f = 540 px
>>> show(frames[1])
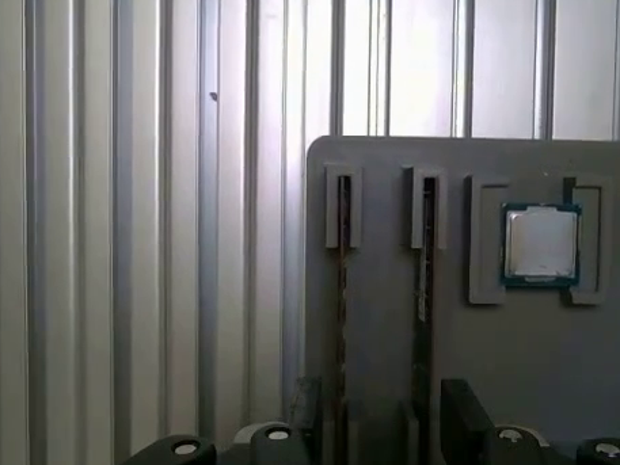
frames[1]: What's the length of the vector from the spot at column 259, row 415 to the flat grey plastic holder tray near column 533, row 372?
Looks like 13.1 centimetres.
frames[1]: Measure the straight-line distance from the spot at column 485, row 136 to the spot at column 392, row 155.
Roughly 4.6 centimetres.
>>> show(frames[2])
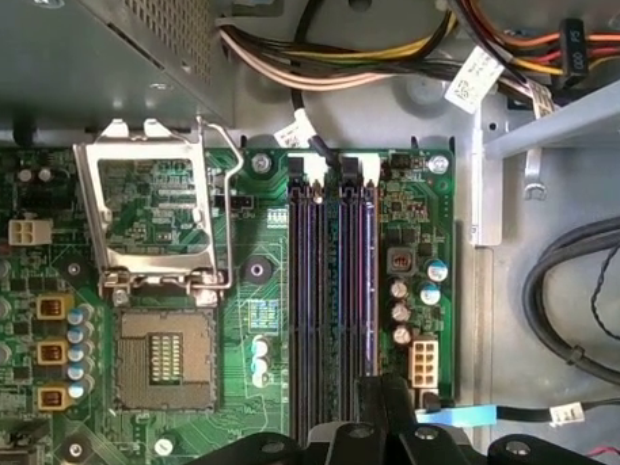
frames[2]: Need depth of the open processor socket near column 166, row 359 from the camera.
Depth: 22.6 centimetres.
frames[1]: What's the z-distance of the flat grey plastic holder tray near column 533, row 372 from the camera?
Estimated at 24.5 centimetres.
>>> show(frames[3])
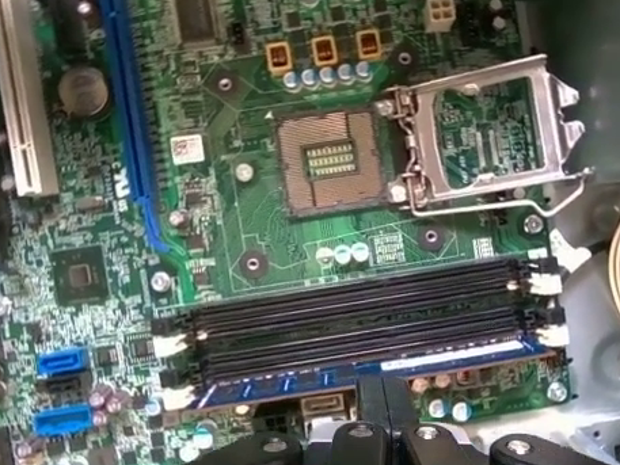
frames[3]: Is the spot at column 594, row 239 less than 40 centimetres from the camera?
yes
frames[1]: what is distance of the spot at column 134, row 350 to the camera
Somewhere near 25.8 centimetres.
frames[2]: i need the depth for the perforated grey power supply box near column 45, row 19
The perforated grey power supply box near column 45, row 19 sits about 10.3 centimetres away.
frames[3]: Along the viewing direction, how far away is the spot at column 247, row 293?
The camera is 22.8 centimetres from the spot at column 247, row 293.
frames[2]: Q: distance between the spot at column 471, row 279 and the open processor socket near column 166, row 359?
Close to 13.4 centimetres.
